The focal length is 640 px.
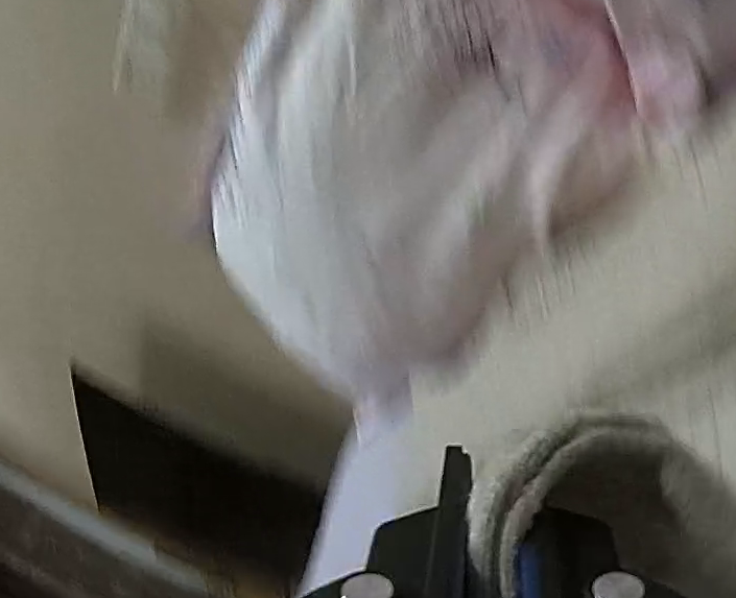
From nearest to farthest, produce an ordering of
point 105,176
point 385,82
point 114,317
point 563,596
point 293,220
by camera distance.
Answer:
point 563,596, point 385,82, point 293,220, point 105,176, point 114,317

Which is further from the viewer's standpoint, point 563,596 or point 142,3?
point 142,3

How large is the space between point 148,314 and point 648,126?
34.84 inches

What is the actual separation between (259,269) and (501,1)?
37.1 centimetres

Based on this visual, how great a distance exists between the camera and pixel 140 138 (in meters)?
0.768

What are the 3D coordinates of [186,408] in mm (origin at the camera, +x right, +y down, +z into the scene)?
(-371, 215, 1244)

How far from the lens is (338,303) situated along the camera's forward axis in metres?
0.605

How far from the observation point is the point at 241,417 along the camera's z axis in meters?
1.210

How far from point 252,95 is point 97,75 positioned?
0.311 m

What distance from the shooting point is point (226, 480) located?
120.9 centimetres

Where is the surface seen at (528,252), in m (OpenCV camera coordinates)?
(0.118, -0.035, 0.460)

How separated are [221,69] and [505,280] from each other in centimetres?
40.1

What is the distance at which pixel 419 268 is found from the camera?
528mm

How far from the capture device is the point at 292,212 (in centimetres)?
57.8

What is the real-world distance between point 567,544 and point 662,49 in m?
0.348

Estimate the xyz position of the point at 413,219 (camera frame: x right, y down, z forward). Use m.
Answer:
(0.036, -0.063, 0.508)

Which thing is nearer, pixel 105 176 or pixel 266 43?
pixel 266 43

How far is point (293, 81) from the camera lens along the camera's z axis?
1.626 feet

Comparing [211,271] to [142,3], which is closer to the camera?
[142,3]

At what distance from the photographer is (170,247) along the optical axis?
90.2 centimetres

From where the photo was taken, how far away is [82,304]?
3.571ft

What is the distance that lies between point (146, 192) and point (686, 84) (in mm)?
703

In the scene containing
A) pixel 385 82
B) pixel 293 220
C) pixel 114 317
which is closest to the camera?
pixel 385 82
